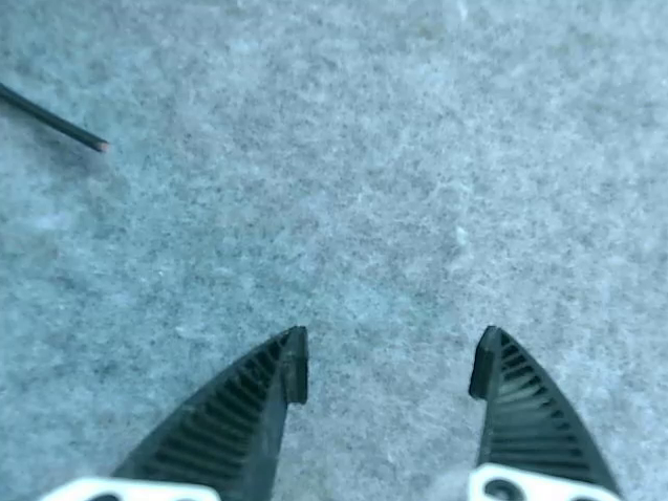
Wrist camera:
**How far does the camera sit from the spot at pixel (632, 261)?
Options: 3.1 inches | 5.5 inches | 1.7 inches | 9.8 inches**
5.5 inches

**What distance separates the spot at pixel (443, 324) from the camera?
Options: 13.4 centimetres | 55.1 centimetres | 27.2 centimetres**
13.4 centimetres

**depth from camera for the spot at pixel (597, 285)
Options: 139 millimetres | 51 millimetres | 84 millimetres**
139 millimetres

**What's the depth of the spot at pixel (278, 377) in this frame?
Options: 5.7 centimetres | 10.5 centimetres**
10.5 centimetres

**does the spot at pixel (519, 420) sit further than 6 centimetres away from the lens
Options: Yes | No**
Yes

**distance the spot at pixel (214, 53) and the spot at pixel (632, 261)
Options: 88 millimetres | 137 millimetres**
137 millimetres

